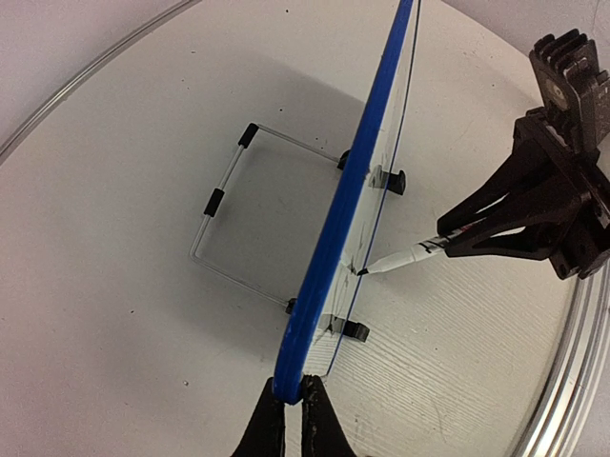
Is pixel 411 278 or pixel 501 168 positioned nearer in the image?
pixel 501 168

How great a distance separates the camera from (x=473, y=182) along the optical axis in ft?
1.149

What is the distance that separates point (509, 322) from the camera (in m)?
0.291

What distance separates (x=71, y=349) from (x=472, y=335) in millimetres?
397

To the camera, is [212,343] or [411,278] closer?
[212,343]

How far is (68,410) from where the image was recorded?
221 mm

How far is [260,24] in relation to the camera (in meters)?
0.422

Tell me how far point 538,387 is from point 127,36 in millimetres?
757

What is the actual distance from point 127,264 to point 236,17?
391 millimetres

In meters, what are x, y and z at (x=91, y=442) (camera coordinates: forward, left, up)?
(0.214, 0.192, -0.206)

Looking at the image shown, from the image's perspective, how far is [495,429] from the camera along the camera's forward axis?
9.70 inches

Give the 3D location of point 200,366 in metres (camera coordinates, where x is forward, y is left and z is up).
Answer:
(0.255, 0.084, -0.125)

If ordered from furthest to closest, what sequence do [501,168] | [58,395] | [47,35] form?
[47,35]
[58,395]
[501,168]

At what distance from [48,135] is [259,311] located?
354 millimetres

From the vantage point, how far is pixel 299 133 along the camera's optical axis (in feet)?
1.148

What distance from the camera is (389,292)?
0.295 meters

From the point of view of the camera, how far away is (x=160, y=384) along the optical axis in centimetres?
24.5
